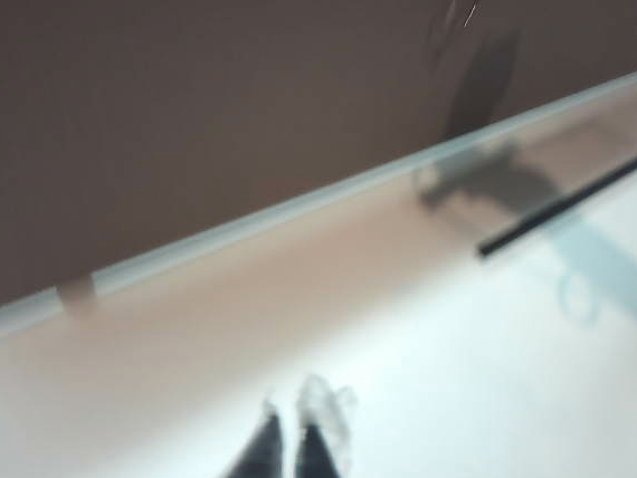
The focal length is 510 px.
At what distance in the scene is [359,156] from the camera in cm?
46.6

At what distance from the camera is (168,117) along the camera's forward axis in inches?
12.15

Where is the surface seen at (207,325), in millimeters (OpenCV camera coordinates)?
(-82, 64, 379)

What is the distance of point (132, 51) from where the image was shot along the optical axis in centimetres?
26.7

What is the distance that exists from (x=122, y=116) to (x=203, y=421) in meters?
0.194

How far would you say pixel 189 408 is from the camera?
335mm

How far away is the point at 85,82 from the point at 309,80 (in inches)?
5.92

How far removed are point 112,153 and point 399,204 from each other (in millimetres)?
289

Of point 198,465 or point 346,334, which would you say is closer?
point 198,465

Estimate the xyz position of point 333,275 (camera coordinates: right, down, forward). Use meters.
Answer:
(0.013, 0.031, 0.431)

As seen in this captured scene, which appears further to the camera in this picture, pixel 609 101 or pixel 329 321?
pixel 609 101

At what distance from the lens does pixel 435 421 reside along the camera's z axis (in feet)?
1.162

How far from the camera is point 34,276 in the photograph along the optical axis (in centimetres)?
32.9

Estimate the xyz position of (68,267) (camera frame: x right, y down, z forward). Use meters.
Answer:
(-0.163, 0.019, 0.341)

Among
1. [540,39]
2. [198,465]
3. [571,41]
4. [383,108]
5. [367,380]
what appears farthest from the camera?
[571,41]

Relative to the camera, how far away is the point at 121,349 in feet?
1.169

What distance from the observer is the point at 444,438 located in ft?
1.137

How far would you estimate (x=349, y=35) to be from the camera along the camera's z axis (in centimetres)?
35.4

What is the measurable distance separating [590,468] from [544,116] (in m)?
0.487

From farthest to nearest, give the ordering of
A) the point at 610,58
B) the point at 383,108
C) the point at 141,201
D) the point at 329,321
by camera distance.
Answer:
1. the point at 610,58
2. the point at 383,108
3. the point at 329,321
4. the point at 141,201

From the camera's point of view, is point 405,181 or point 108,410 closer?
point 108,410

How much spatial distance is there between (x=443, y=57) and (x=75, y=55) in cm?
30.4

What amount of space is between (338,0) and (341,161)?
152 mm
